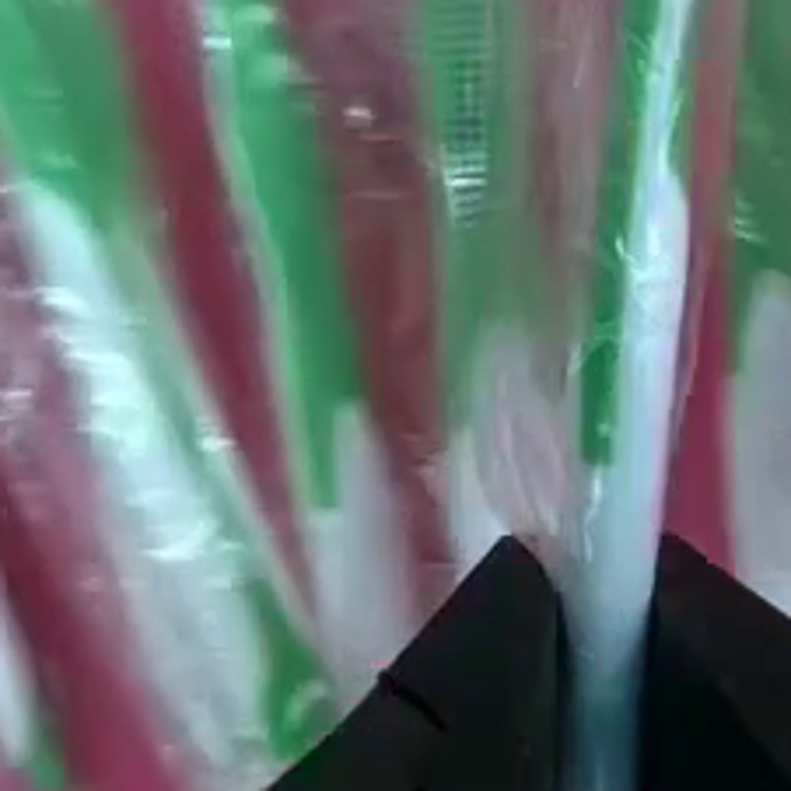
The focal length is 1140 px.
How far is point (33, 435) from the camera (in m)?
0.14
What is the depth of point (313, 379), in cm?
12.7
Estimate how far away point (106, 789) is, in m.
0.16
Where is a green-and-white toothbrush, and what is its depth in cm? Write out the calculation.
Location: (257, 82)
Opposite edges: (250, 240), (339, 221)
Span in pixels = sqrt((339 - 250)^2 + (240 - 221)^2) = 91 px
Real span: about 1.0 cm
Distance from the camera = focal length * real span / span in pixels = 1140 * 1.0 / 91 = 12.5 cm
